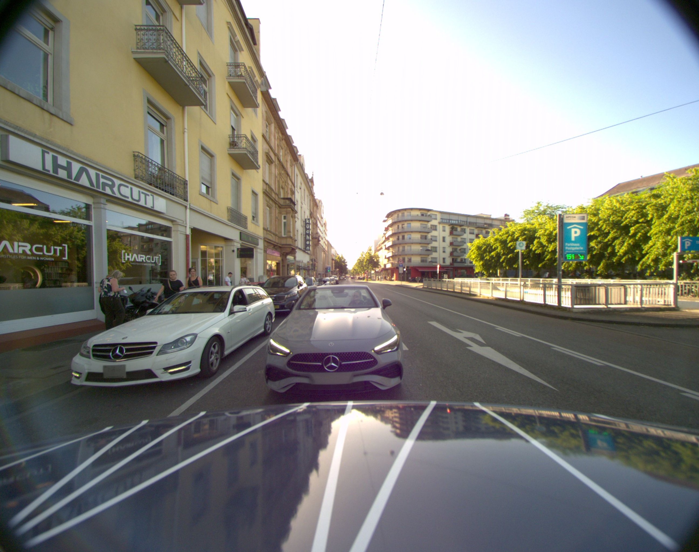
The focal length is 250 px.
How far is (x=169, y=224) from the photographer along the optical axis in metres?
9.45

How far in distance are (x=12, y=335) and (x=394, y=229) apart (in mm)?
64218

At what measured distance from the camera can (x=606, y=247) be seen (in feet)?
61.9

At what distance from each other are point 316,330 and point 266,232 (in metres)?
18.1

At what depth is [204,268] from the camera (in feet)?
51.2

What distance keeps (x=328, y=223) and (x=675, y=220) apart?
72.1 meters

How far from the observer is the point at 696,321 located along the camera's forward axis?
7.74m

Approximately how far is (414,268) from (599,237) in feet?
137

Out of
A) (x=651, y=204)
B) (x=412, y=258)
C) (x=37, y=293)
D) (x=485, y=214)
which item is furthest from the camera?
(x=485, y=214)

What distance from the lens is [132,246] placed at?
36.6ft

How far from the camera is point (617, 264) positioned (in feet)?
68.7

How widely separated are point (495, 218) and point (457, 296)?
6806cm

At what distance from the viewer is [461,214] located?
6695 cm

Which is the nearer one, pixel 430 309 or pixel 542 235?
pixel 430 309

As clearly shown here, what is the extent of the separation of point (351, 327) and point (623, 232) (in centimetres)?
2460

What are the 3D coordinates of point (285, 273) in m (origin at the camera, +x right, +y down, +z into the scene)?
(-6.85, -0.50, 25.63)

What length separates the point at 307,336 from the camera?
10.8 ft

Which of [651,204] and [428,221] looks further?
[428,221]

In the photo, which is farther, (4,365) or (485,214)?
(485,214)

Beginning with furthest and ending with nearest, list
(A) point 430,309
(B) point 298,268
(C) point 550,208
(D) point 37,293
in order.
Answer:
(C) point 550,208 > (B) point 298,268 > (A) point 430,309 > (D) point 37,293

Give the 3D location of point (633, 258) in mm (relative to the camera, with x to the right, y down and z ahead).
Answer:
(20238, -1484, 17597)

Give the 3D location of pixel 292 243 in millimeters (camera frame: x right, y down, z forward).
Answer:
(-5803, -3530, 24403)

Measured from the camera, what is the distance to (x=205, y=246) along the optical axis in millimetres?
13454
